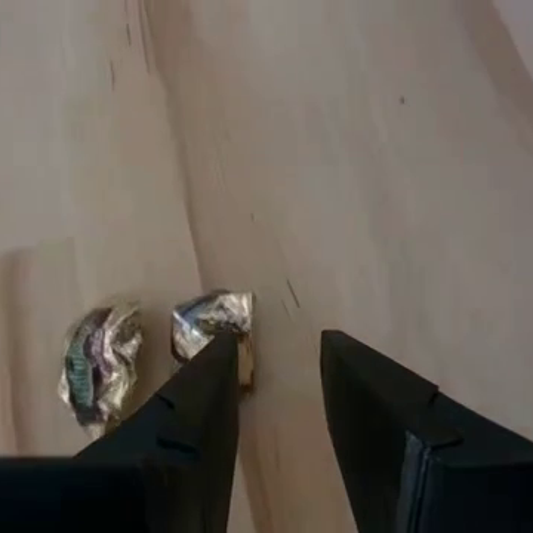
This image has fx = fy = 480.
Of two statements, 'the gold foil-wrapped candy at x=105, y=338 is left of the centre' and 'the gold foil-wrapped candy at x=105, y=338 is right of the centre', which is false, the first or the second?
=> The second.
For the gold foil-wrapped candy at x=105, y=338 to stay on its side of the gripper but get farther away, must it move right or left in the camera's view?
=> Left.
